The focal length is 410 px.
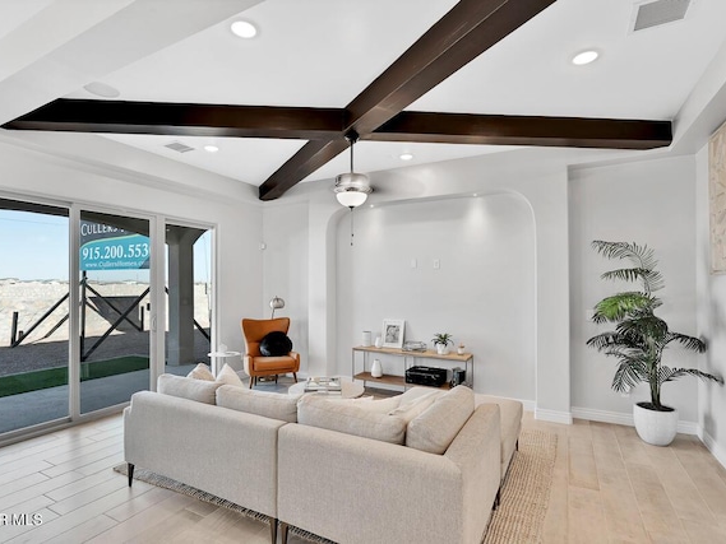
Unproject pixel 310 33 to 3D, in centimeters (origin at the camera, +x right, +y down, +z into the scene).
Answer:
(-29, -134, 229)

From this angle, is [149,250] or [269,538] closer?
[269,538]

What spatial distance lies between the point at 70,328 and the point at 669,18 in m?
5.22

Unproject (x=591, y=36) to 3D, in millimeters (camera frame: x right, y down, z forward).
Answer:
(1282, -1326, 2287)

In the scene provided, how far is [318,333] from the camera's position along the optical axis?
222 inches

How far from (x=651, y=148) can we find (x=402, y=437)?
347 cm

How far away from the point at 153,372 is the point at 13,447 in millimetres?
1463

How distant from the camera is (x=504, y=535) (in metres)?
2.26

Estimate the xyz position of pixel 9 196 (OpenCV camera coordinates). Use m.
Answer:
(-3.15, -0.67, 3.61)

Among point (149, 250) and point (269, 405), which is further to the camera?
point (149, 250)

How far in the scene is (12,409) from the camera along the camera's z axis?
373 centimetres

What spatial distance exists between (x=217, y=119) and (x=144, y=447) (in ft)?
8.05

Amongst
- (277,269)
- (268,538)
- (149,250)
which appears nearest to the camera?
(268,538)

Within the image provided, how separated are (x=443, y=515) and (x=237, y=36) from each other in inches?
105

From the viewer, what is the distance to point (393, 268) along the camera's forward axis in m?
5.33

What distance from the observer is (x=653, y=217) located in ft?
12.8

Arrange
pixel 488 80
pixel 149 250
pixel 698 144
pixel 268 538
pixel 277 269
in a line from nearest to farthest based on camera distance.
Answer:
pixel 268 538, pixel 488 80, pixel 698 144, pixel 149 250, pixel 277 269

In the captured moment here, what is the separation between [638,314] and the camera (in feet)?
11.6

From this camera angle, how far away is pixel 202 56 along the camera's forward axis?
2530 mm

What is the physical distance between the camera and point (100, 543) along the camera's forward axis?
2183mm

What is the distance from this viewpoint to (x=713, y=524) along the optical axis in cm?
239

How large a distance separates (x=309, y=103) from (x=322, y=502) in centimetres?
274

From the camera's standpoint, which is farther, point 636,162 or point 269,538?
point 636,162
